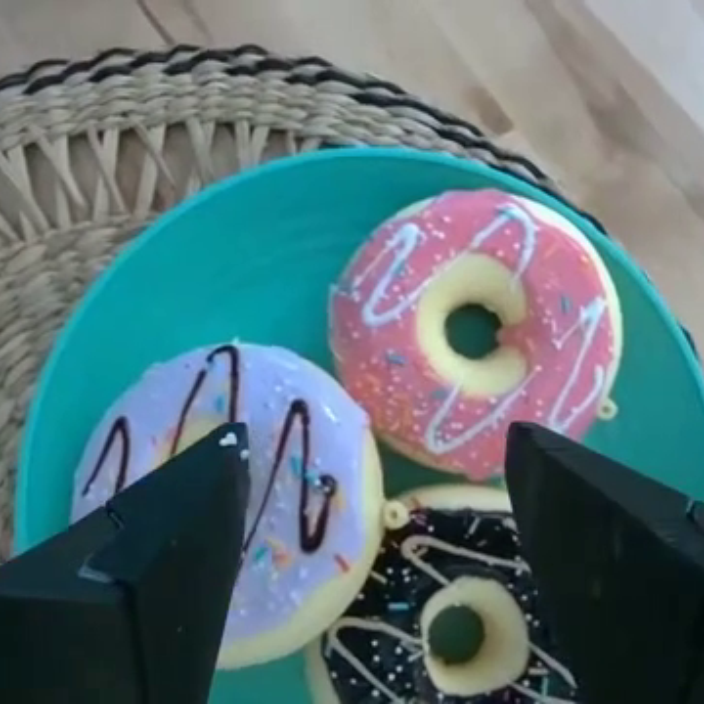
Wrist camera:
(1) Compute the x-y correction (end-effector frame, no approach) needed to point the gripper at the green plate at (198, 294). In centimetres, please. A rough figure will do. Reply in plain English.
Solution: Lining the jaws up with the green plate at (198, 294) requires a translation of 5 centimetres to the left and 1 centimetre up.
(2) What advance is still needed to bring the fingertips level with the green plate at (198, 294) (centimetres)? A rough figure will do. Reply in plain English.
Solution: The forward offset of the green plate at (198, 294) from the gripper's fingertips along the tool axis is 8 centimetres.
